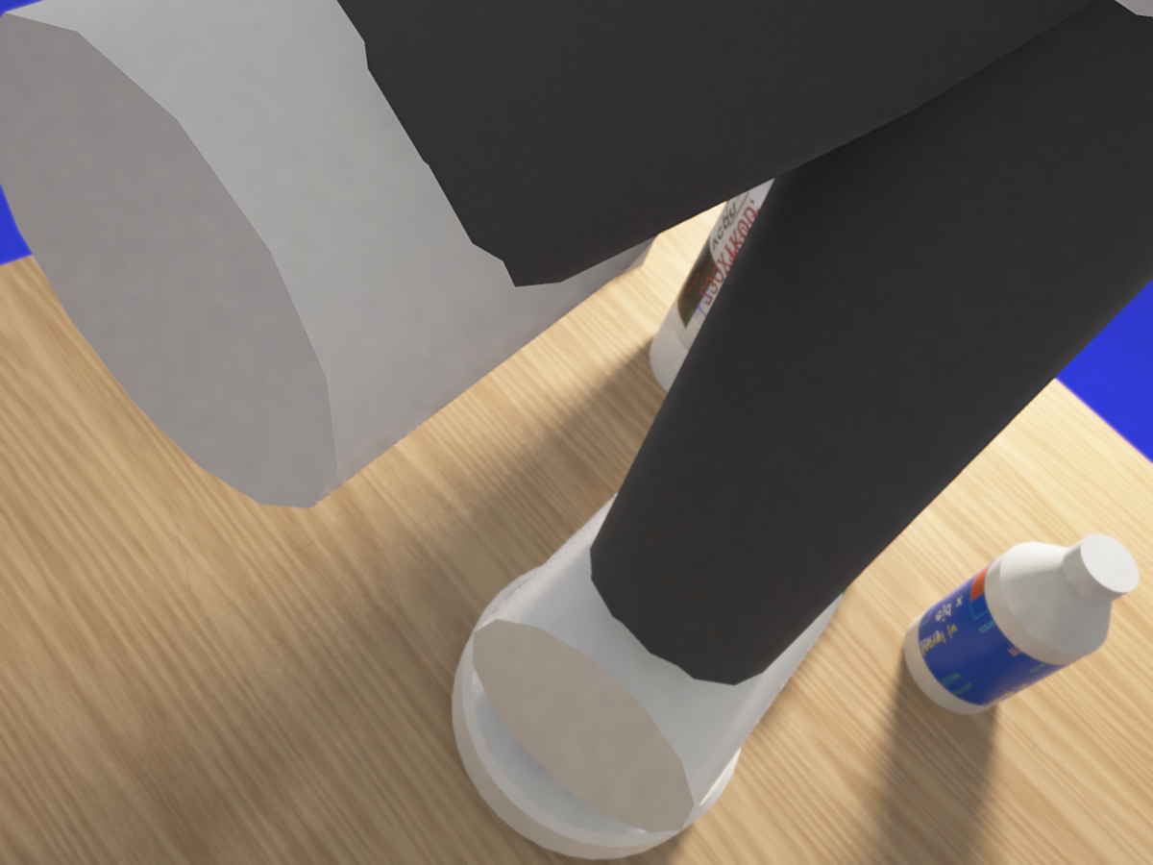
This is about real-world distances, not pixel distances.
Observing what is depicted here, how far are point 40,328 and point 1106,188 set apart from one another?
1.675 ft

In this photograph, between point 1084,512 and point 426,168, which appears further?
point 1084,512

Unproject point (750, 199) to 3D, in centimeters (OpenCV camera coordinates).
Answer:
(8.9, -11.8, 49.6)

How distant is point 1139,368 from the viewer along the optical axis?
1.965m

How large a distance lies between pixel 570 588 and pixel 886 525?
0.426 feet

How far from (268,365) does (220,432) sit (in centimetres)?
4.1

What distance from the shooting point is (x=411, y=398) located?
0.189 meters

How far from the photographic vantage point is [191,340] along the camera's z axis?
19.0cm

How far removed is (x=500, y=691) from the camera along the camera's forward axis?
1.276 feet

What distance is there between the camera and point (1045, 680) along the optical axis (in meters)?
0.565

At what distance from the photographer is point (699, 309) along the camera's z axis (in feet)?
1.822

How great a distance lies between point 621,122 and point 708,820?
38.9cm

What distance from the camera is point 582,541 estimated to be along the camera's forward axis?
0.378 meters

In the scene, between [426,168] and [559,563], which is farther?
[559,563]

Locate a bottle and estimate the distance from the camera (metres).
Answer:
(1018, 622), 0.469 metres

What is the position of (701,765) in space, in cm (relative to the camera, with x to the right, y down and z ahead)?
(4.3, 11.5, 33.6)

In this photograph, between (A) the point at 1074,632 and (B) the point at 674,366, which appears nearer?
(A) the point at 1074,632

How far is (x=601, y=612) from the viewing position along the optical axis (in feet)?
1.115
